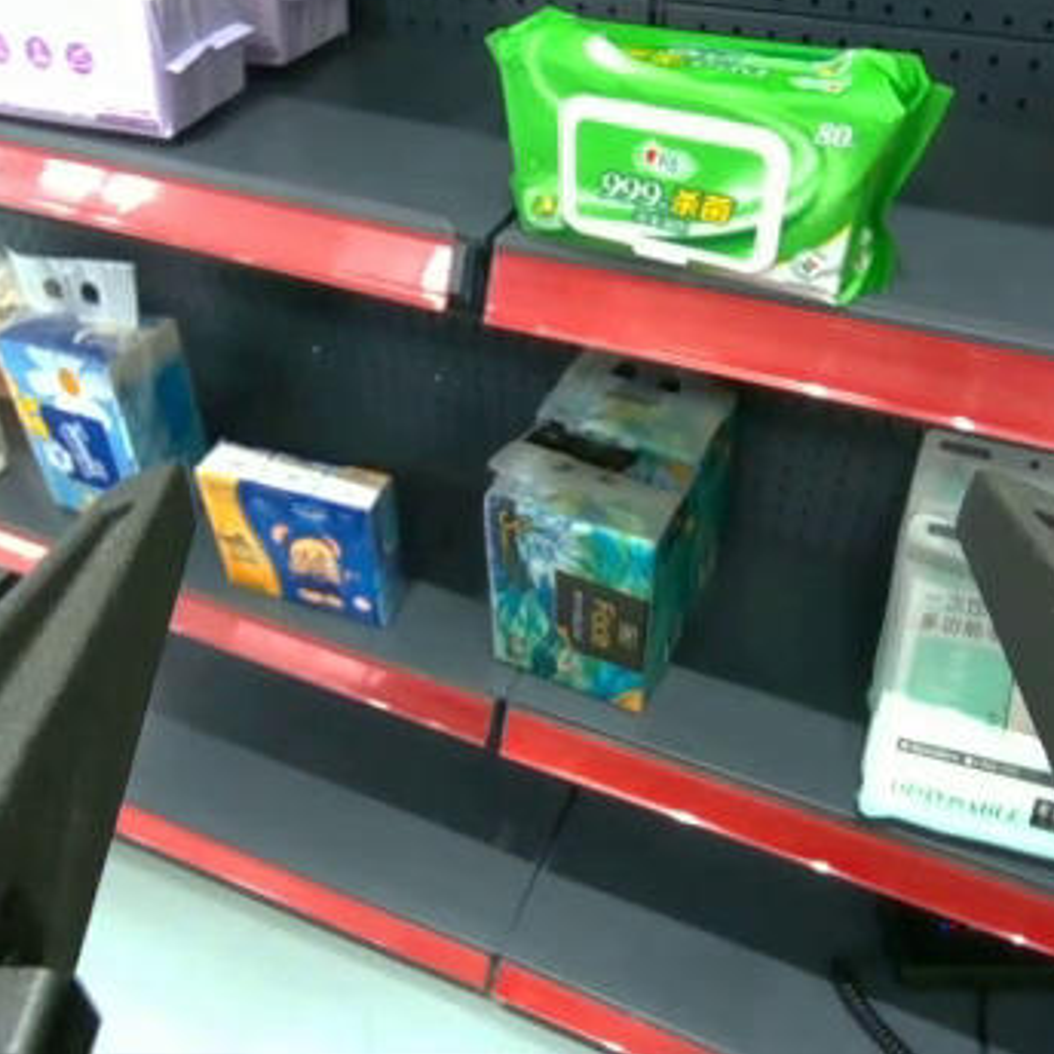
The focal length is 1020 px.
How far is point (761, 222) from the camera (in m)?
0.469
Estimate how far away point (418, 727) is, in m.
1.163
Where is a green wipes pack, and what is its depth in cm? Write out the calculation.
Pixel: (715, 148)
Endpoints: (510, 132), (902, 181)
Size in pixels = sqrt((902 - 510)**2 + (181 - 132)**2) = 395 px
True size ~ 18.7 cm
Depth = focal length * true size / size in pixels = 1020 * 18.7 / 395 = 48.3 cm
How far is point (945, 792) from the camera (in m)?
0.697
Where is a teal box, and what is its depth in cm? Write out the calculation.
Pixel: (102, 393)
Endpoints: (22, 425), (186, 365)
Size in pixels = sqrt((186 - 22)**2 + (425 - 365)**2) = 175 px
True size ~ 14.9 cm
Depth = focal length * true size / size in pixels = 1020 * 14.9 / 175 = 86.8 cm
